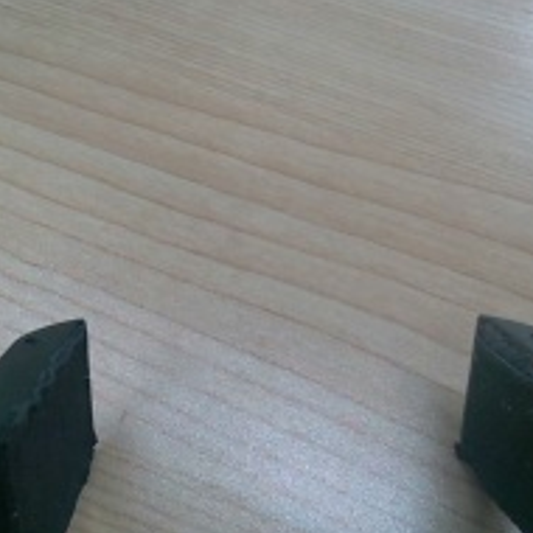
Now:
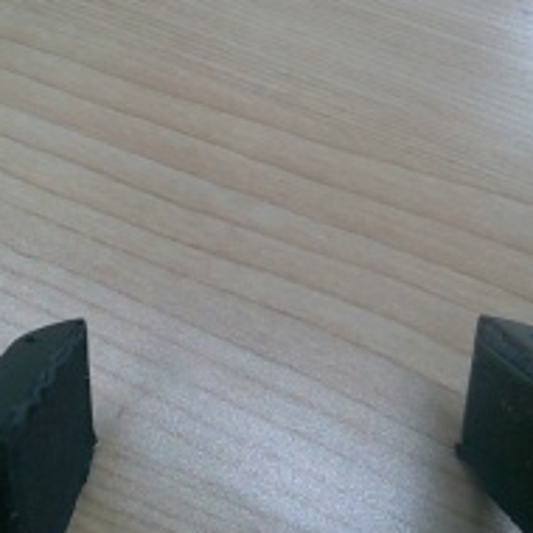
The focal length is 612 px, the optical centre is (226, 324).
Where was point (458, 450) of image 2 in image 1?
[458, 450]
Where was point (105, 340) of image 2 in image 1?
[108, 346]
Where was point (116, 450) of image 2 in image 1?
[118, 453]
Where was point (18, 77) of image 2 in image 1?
[23, 90]
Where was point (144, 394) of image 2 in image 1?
[146, 398]
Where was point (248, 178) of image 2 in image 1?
[248, 183]
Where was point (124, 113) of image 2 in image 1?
[127, 123]
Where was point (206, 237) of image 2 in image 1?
[207, 242]
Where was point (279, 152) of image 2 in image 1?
[279, 158]
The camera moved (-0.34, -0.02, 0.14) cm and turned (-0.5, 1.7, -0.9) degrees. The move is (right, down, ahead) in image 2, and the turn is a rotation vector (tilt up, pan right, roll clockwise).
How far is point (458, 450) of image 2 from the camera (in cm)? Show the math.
Same point in image 1: (458, 450)
Lens distortion: small
With the camera's turn undone = (458, 450) rotated by (0.5, -1.7, 0.9) degrees = (435, 447)
Disparity in x = 435 - 458 = -23 px
Pixels from centre = 435 - 226 = 209 px
Depth = (focal length * move right - pixels from centre * move ahead) / disparity = (612 * (-0.34) - 209 * 0.14) / (-23) = (-208.08 - 29.26) / (-23) = -237.34 / (-23) = 10.3 cm
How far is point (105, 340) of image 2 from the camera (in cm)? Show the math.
Same point in image 1: (108, 346)
Lens distortion: small
With the camera's turn undone = (108, 346) rotated by (0.5, -1.7, 0.9) degrees = (89, 339)
Disparity in x = 89 - 105 = -16 px
Pixels from centre = 89 - 226 = -137 px
Depth = (focal length * move right - pixels from centre * move ahead) / disparity = (612 * (-0.34) - (-137) * 0.14) / (-16) = (-208.08 - (-19.18)) / (-16) = -188.9 / (-16) = 11.8 cm
